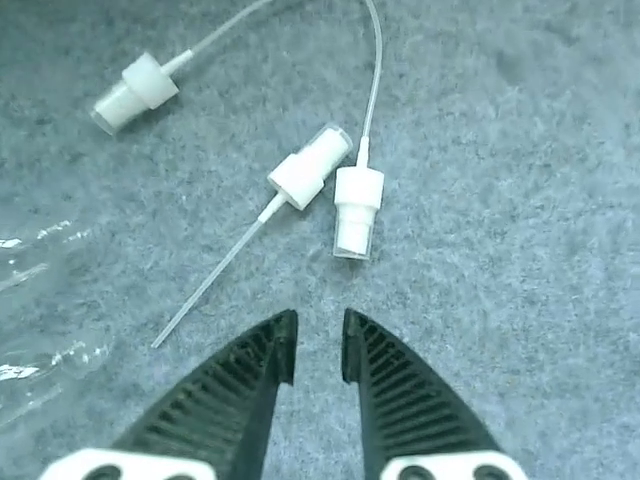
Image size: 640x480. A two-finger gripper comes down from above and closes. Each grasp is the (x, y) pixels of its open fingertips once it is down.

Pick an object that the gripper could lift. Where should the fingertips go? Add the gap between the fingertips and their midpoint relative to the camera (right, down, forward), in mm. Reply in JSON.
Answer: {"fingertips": [[132, 52], [182, 127]], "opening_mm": 50, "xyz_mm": [-89, -77, 230]}

